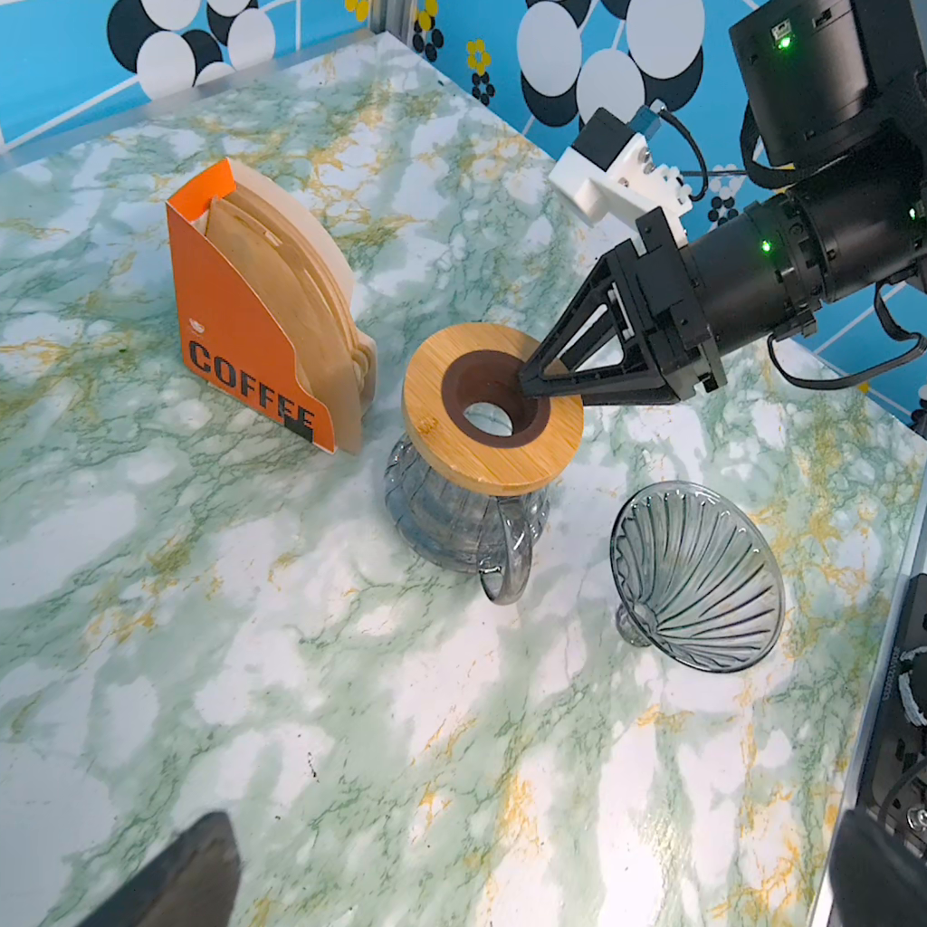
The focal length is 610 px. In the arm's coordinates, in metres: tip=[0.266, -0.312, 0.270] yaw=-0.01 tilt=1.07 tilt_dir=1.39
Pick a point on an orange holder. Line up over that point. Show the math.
Orange holder: at (236, 309)
Spot straight below the gripper: (375, 893)
Offset right in the picture ≈ -0.117 m
Offset up in the picture ≈ 0.257 m
Picture right, in the arm's axes = (cos(yaw), sin(yaw)) = (cos(-0.01), sin(-0.01)) = (1.000, -0.010)
Picture up, in the arm's axes = (-sin(yaw), cos(yaw)) = (0.010, 1.000)
Move = offset right × picture right + offset up × picture up = -0.117 × (1.000, -0.010) + 0.257 × (0.010, 1.000) = (-0.114, 0.258) m
Goal = tip + move = (0.266, -0.312) + (-0.114, 0.258) = (0.152, -0.054) m
Distance to move = √((-0.114)² + 0.258²) = 0.282 m
Lined up before the move (within 0.02 m)? 0.282 ≥ 0.02, so no
